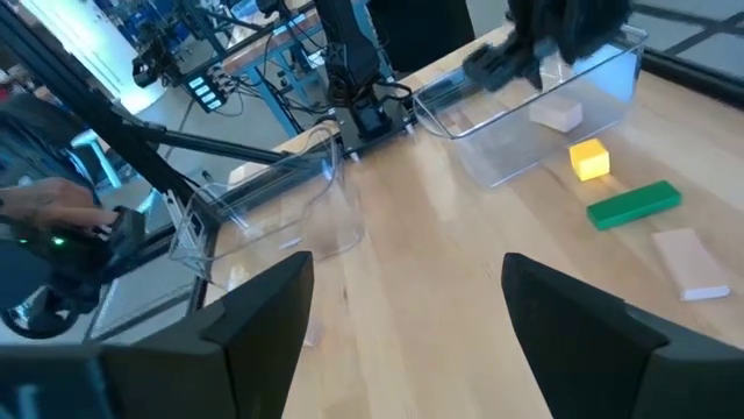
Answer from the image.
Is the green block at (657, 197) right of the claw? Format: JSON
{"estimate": true}
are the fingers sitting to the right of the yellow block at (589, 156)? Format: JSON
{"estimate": false}
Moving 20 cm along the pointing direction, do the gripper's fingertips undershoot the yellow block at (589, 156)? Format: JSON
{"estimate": true}
